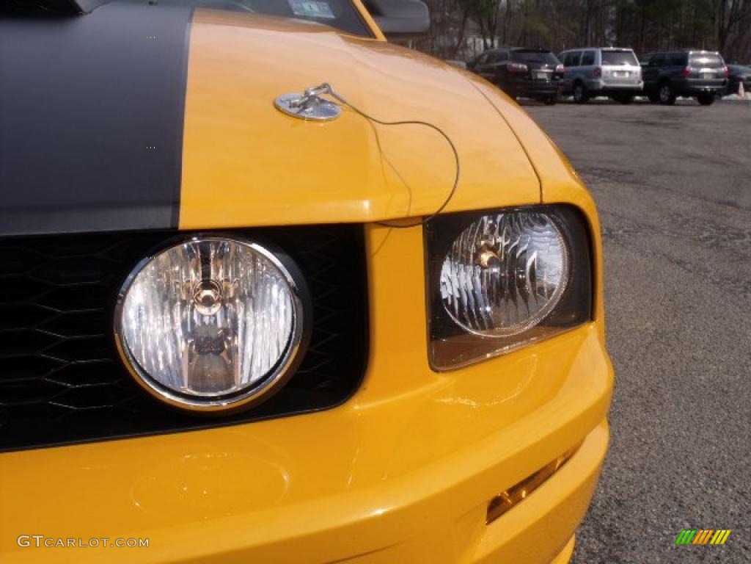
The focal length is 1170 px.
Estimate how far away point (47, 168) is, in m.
1.15
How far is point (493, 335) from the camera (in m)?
1.31
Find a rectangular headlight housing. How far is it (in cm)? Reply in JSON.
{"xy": [504, 280], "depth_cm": 131.7}
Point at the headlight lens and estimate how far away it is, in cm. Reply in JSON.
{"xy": [212, 322], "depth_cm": 119.2}
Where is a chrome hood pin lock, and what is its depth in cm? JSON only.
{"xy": [309, 104], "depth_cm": 129.9}
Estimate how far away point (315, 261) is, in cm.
122.5
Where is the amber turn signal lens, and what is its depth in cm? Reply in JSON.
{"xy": [524, 487], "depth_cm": 126.7}
